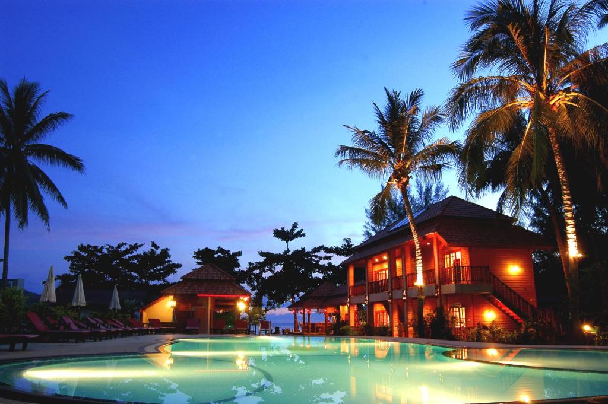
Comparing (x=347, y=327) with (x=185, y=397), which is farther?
(x=347, y=327)

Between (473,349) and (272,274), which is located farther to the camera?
(272,274)

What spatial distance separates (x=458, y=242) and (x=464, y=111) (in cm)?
661

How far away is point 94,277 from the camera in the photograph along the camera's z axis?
173 feet

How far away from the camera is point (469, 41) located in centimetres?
1717

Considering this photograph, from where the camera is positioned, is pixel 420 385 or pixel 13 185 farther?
pixel 13 185

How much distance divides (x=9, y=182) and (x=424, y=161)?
20.8 m

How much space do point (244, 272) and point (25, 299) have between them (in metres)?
27.5

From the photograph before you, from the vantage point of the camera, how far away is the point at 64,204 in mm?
26250

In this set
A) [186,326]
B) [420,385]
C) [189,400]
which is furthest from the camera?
[186,326]

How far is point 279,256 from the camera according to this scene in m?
44.2

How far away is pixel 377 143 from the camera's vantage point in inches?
853

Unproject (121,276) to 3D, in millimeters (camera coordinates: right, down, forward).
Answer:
(-21059, 8629, 53562)

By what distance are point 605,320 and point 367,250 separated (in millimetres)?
15809

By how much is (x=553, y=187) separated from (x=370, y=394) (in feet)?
74.2

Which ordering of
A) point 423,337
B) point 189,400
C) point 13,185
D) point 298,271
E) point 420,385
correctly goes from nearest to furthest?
1. point 189,400
2. point 420,385
3. point 423,337
4. point 13,185
5. point 298,271

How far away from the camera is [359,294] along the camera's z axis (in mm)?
30359

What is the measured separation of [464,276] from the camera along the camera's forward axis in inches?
827

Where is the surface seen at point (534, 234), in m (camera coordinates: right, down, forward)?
(11.95, 1.69, 24.06)

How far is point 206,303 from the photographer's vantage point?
31406 mm

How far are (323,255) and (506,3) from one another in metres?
32.7

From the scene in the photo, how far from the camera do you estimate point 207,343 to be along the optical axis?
1986 centimetres

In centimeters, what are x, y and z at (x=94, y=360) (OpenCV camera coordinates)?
(-487, 369, 1081)
